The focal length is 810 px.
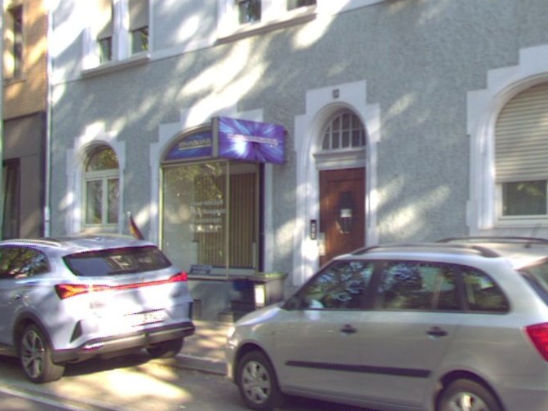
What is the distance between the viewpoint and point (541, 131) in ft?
32.9

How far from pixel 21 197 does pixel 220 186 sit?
6.13m

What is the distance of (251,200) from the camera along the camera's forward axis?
15153 mm

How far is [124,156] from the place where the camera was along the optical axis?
16.8 m

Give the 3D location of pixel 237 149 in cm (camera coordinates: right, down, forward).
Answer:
(-51, -82, 1254)

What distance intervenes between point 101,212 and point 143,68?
3264mm

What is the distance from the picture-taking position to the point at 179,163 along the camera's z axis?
50.7ft

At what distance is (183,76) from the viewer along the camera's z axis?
15425 mm

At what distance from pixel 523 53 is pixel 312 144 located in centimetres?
400

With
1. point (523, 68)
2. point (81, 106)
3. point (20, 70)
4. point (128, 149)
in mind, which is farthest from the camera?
point (20, 70)

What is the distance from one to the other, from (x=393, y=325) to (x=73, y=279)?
4.38 meters

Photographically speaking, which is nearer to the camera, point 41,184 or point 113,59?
point 113,59

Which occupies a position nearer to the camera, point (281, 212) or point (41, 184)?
point (281, 212)

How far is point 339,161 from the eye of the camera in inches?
497

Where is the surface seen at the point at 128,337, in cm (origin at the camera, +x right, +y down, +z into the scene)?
(-159, 143, 932)

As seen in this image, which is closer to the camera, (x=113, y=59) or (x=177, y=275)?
(x=177, y=275)

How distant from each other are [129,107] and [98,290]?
809 cm

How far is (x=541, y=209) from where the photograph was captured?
10442 millimetres

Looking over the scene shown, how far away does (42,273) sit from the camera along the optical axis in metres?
9.67

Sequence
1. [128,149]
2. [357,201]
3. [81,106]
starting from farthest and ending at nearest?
[81,106], [128,149], [357,201]

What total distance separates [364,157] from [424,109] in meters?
1.42

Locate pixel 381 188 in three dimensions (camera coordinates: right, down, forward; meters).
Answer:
(1.57, -0.24, 11.67)

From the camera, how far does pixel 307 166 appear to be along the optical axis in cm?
1295
